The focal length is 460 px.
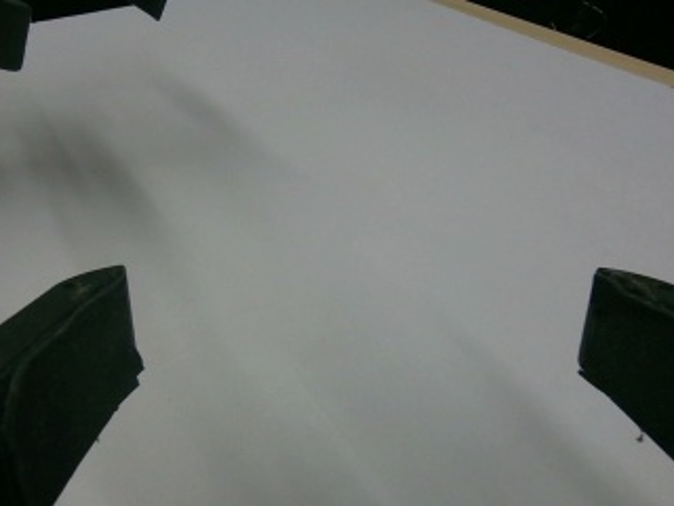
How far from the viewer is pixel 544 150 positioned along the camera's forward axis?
0.290m

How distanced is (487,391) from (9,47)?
0.647 feet

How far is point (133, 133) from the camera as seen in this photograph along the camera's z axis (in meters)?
0.282

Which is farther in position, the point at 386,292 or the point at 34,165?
the point at 34,165

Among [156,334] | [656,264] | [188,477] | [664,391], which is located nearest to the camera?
[664,391]

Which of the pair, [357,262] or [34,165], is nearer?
[357,262]

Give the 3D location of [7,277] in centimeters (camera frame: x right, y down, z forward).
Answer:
(-14.7, 1.1, 19.6)

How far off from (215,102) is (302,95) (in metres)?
0.062

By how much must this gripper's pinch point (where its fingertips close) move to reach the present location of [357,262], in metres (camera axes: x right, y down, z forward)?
(0.006, -0.002, 0.100)

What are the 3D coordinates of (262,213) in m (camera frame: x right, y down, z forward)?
(-0.039, -0.020, 0.234)

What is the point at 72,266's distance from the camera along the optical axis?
0.662 ft

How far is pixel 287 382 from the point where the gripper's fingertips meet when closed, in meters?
0.072

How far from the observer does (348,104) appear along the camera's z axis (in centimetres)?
32.3

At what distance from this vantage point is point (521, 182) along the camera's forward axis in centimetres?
26.5

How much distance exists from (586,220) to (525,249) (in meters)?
0.045

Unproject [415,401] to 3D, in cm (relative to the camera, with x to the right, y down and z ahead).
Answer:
(2.8, 5.3, 16.5)

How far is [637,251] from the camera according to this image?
0.227 meters

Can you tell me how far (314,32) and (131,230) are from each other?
0.940 feet

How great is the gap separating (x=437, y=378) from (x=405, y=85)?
0.814ft

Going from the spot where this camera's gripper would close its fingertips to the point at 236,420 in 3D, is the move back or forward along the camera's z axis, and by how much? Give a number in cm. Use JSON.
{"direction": "forward", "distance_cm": 4.3}

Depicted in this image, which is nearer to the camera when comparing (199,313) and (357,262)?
(199,313)

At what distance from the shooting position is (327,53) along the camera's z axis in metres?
0.383

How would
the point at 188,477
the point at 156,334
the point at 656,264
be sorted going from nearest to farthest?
1. the point at 188,477
2. the point at 156,334
3. the point at 656,264

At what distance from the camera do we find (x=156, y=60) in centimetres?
36.2

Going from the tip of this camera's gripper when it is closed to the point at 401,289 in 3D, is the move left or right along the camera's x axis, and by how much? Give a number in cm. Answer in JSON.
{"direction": "right", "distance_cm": 2.5}

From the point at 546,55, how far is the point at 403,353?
341 millimetres

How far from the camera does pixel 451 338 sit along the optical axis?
0.607 feet
